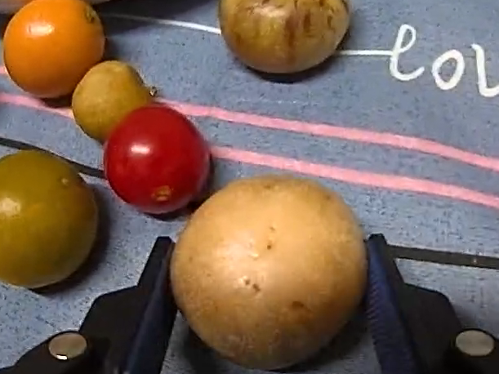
Taking horizontal pixel position as a number rising toward the right, does the big tan round fruit at (269, 261) score higher than the yellow-green fruit at (33, 214)?
1. no
2. yes
Answer:
2.
From the camera's angle, does the yellow-green fruit at (33, 214) head right if it's pushed at the big tan round fruit at (269, 261)?
1. no
2. yes
Answer:
2.
